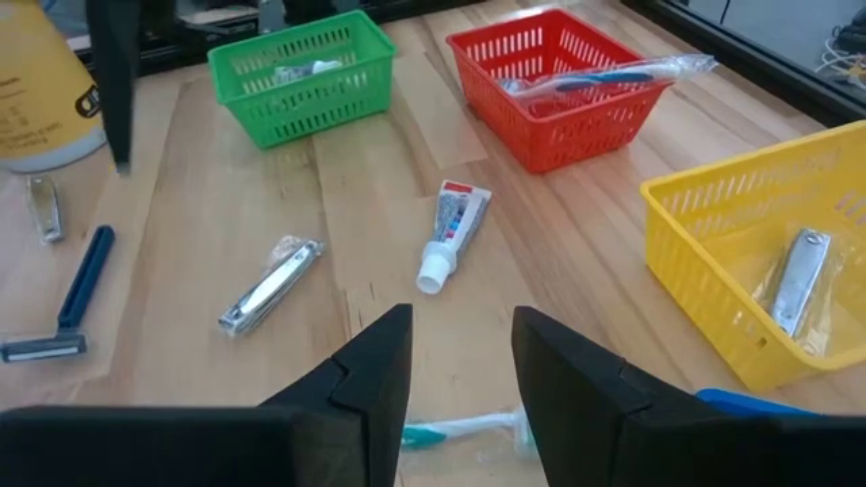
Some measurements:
Prompt: Suppose the gripper picks items starting from the bottom of the frame and working up. Which of the toothbrush near (460, 432) or the nail clipper near (272, 287) does it pick second?
Response: the nail clipper

Prompt: To shrink the gap between the toothbrush near (460, 432) and the razor near (75, 290), which way in the picture should the toothbrush near (460, 432) be slid, right or left?
Response: left

Prompt: If this photo were mirrored left-to-right, would the razor near (75, 290) then appear to the right of the nail clipper near (272, 287)?
Response: yes

